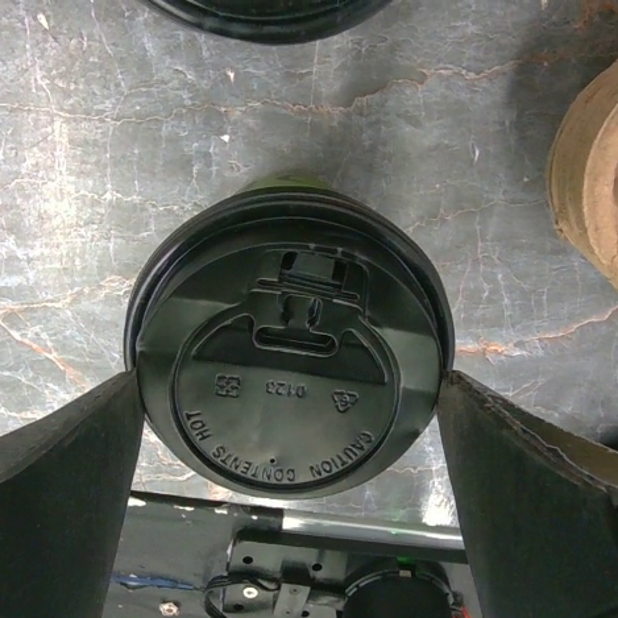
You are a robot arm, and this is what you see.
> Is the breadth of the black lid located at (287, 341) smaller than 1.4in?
no
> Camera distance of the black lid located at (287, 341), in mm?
141mm
